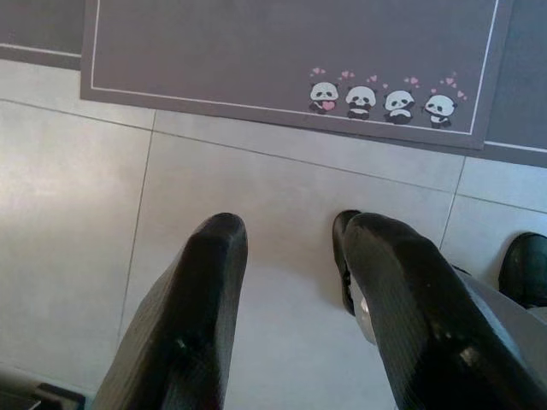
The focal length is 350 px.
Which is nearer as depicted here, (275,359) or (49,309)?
(275,359)

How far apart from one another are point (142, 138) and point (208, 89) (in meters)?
0.166

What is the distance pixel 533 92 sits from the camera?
1.868 feet

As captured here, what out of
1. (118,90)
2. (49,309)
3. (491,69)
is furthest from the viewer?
(49,309)

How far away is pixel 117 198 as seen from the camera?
27.77 inches

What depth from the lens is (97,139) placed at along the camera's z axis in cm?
69.7

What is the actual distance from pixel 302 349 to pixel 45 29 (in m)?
0.793

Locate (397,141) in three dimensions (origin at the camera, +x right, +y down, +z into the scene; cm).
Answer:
(21.0, -10.9, 60.6)

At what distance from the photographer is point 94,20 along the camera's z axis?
0.656 m

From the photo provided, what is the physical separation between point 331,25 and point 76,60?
48.7cm

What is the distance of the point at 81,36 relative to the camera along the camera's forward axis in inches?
26.16

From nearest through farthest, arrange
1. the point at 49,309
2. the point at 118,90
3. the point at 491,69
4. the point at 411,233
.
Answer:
the point at 411,233 < the point at 491,69 < the point at 118,90 < the point at 49,309

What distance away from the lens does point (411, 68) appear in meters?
0.585

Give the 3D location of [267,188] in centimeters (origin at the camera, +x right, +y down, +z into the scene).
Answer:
(-1.7, -2.9, 65.1)

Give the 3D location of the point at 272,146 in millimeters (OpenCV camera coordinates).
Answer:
(-8, -106, 640)

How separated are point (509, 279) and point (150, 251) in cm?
66.3

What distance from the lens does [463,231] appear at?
2.010 feet

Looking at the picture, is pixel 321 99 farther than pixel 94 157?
No

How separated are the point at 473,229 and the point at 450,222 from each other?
0.041 metres

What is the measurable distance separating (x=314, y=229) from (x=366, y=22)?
36.6 centimetres

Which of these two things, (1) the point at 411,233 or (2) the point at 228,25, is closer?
(1) the point at 411,233

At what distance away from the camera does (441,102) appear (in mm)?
586

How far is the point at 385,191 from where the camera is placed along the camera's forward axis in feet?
2.041
